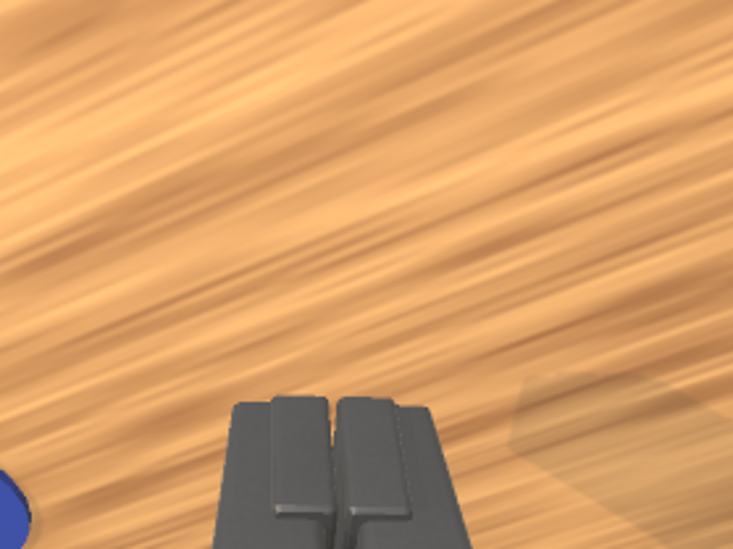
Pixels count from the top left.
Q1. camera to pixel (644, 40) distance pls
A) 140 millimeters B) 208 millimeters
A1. A

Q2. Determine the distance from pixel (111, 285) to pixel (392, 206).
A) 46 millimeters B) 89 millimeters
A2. A

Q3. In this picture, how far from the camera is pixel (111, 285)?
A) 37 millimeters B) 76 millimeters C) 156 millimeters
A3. C

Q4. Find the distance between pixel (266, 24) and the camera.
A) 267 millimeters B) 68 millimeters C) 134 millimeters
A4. C

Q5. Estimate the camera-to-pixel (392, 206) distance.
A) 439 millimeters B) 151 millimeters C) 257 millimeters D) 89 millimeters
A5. B

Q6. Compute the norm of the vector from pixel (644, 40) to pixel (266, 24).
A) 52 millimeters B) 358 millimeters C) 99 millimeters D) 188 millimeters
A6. A

